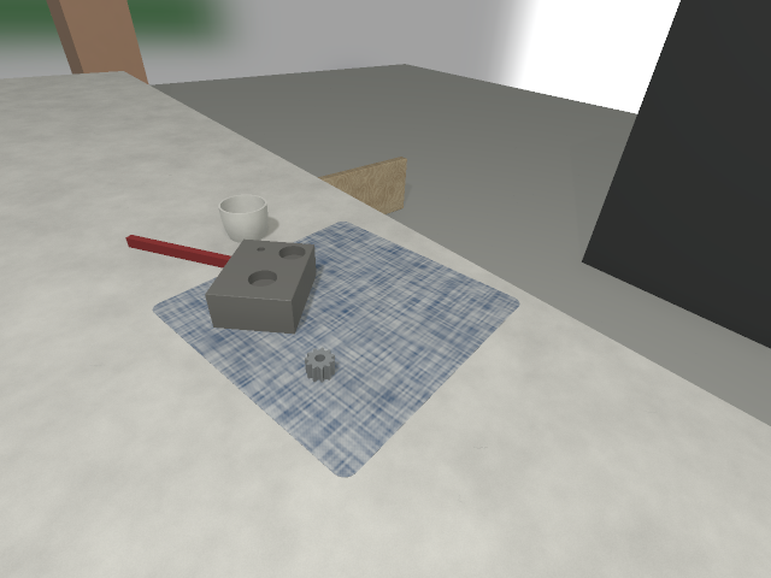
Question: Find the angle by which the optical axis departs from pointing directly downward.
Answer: 54 degrees

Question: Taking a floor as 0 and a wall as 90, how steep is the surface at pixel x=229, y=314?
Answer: 90 degrees

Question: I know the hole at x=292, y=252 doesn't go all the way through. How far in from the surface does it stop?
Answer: 1.1 centimetres

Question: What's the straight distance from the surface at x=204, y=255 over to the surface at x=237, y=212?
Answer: 9.5 centimetres

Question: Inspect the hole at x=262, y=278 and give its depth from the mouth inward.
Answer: 1.0 centimetres

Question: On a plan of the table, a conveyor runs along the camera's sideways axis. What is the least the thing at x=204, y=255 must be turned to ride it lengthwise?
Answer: 17 degrees

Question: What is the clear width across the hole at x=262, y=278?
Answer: 2.7 centimetres

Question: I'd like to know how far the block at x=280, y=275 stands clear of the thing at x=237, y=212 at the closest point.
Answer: 5.6 centimetres

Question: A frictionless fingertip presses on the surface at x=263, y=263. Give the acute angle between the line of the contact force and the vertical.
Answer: 0 degrees

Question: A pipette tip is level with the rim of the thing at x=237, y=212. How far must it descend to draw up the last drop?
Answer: 3.8 centimetres

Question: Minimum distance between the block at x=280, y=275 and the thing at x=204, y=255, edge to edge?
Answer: 1.7 centimetres

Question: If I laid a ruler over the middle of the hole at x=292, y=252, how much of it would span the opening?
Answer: 2.7 centimetres

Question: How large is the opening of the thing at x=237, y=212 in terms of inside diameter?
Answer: 5.2 centimetres

